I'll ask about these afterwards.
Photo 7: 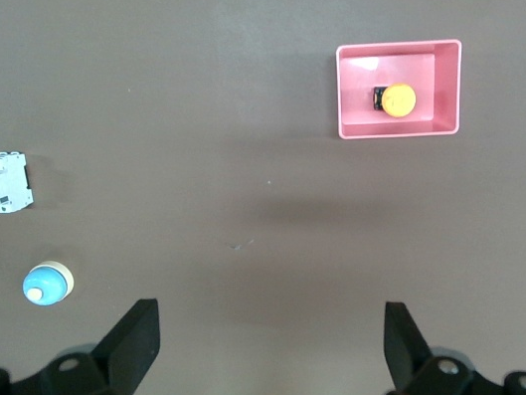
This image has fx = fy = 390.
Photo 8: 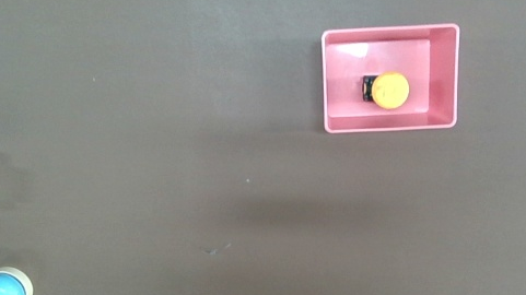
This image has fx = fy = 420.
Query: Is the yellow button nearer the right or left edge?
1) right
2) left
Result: 1) right
